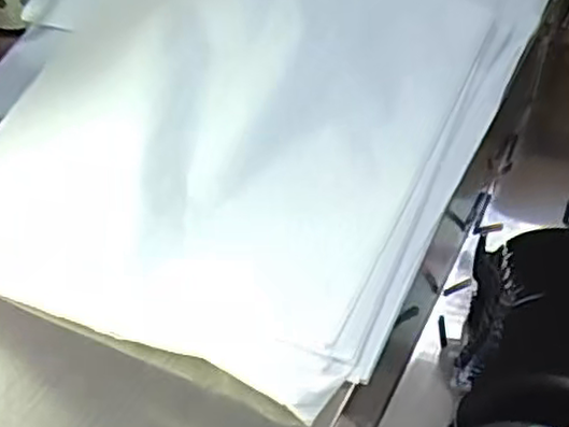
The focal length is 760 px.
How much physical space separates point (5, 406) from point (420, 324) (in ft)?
1.266

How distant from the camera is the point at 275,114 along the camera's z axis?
0.619m

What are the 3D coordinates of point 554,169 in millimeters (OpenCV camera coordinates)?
(361, -58, 1003)

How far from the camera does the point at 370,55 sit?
0.697 meters

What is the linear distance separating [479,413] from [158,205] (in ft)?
1.013

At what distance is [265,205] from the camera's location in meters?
0.608

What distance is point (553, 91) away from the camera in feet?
3.429

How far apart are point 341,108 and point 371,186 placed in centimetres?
7.6

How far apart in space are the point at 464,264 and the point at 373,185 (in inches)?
8.15

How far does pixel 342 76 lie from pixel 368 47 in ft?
0.179

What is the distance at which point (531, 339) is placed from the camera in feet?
2.286

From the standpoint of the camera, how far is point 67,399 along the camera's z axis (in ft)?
1.505

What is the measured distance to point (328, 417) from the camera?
445 mm

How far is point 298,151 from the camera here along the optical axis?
1.952 feet

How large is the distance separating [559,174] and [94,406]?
2.475 feet

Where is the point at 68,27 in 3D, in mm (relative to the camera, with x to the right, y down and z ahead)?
(-197, -169, 732)

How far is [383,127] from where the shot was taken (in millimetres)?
619

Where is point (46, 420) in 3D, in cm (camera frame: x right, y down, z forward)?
(-13.9, 12.2, 44.6)
